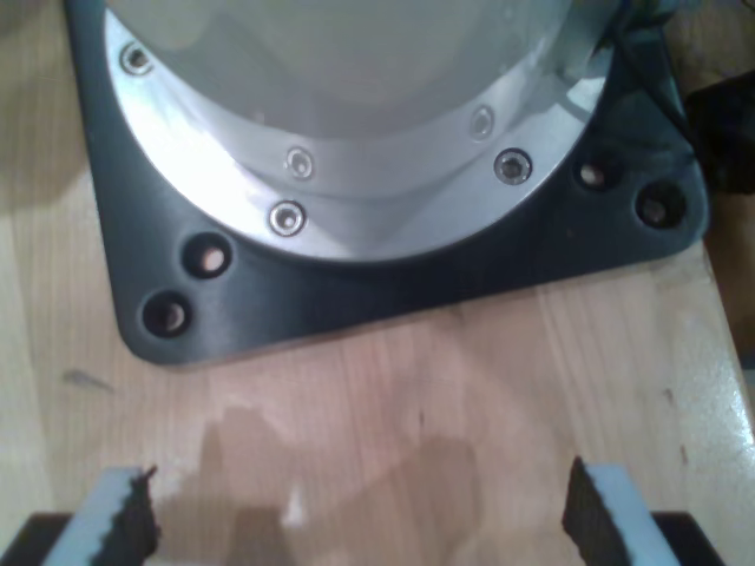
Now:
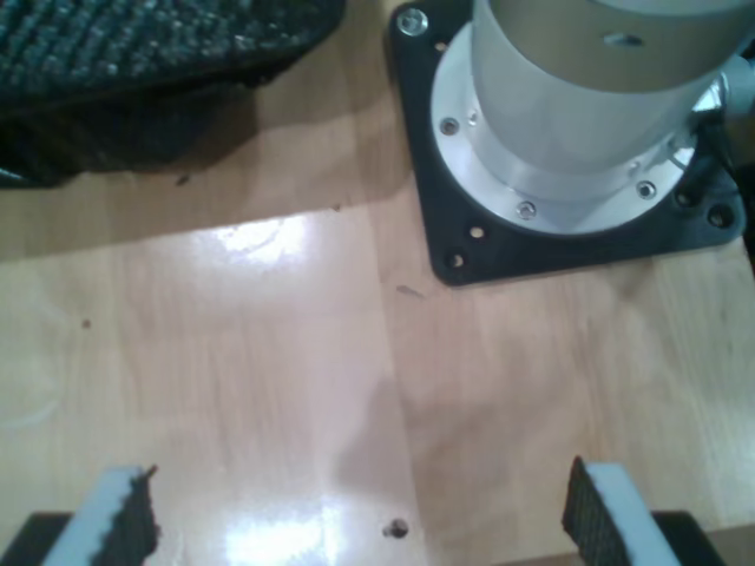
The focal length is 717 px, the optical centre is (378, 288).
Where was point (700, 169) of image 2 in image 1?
[619, 117]
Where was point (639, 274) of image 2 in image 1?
[515, 322]
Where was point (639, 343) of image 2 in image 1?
[517, 456]
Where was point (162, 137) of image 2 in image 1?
out of view
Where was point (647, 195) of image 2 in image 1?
[516, 175]
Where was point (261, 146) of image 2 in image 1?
out of view
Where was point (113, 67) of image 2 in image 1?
out of view
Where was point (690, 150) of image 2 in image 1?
[598, 82]
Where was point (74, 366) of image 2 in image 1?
out of view
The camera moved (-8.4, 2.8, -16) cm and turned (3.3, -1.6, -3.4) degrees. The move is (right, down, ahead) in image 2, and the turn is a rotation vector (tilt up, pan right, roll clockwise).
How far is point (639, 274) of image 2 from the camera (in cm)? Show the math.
Same point in image 1: (515, 322)
Lens distortion: small
With the camera's turn undone = (515, 322) rotated by (-3.3, 1.6, 3.4) degrees = (533, 373)
Parallax in x = 533 − 639 = -106 px
Pixels from centre = 533 − 378 = 155 px
Depth = (focal length × move right − pixels from centre × move ahead) ÷ parallax = (717 × (-8.4) − 155 × (-16)) ÷ (-106) = (-6022.8 − (-2480)) ÷ (-106) = -3542.8 ÷ (-106) = 33.4 cm
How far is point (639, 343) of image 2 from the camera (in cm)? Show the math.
Same point in image 1: (517, 456)
Lens distortion: small
With the camera's turn undone = (517, 456) rotated by (-3.3, 1.6, 3.4) degrees = (529, 510)
Parallax in y = 510 − 343 = 167 px
Pixels from centre = 510 − 288 = 222 px
Depth = (focal length × move down − pixels from centre × move ahead) ÷ parallax = (717 × 2.8 − 222 × (-16)) ÷ 167 = (2007.6 − (-3552)) ÷ 167 = 5559.6 ÷ 167 = 33.3 cm
